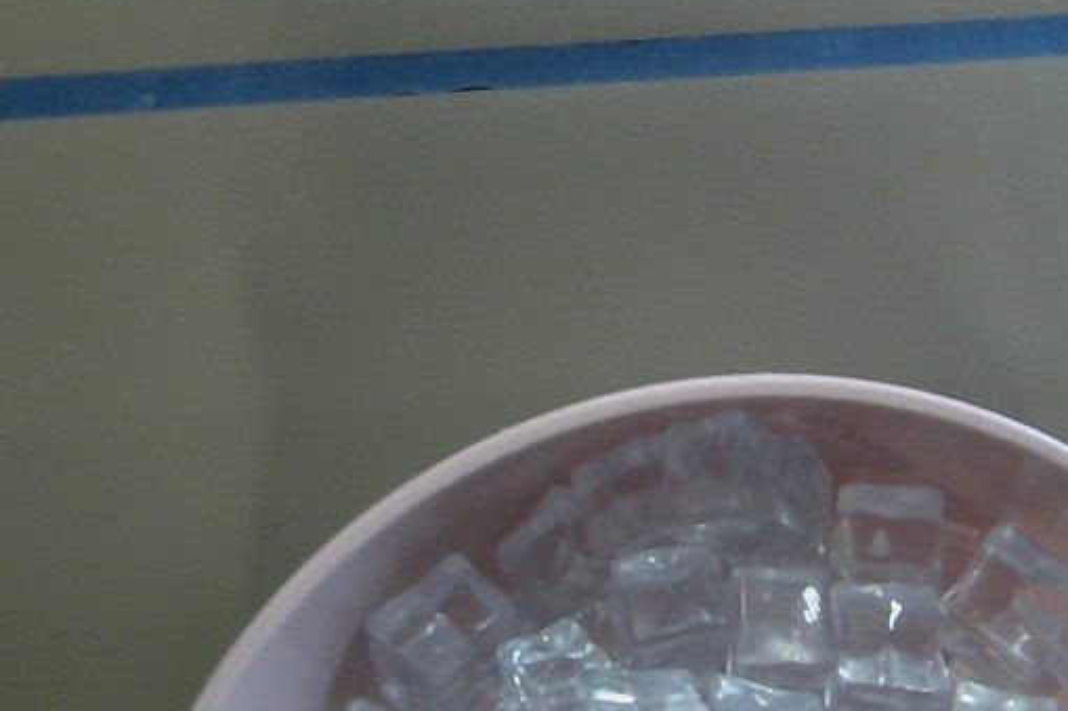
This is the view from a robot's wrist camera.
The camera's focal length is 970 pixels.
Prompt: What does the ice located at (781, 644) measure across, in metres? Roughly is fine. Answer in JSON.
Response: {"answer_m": 0.02}

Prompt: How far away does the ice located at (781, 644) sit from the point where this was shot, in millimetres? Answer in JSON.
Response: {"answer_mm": 196}

